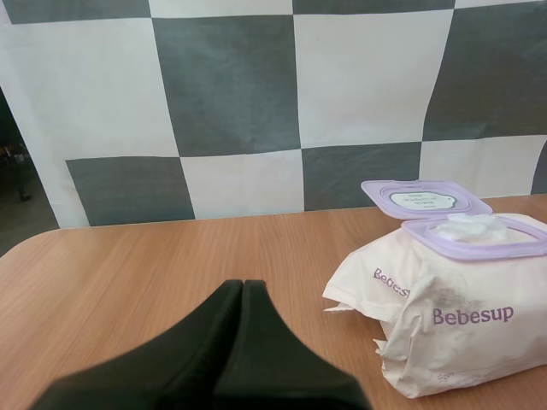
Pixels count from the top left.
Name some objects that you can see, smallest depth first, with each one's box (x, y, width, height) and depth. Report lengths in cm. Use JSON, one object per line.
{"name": "white wet wipes pack", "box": [323, 217, 224, 181], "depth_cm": 21.8}
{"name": "checkered cloth", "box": [0, 0, 547, 226], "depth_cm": 40.2}

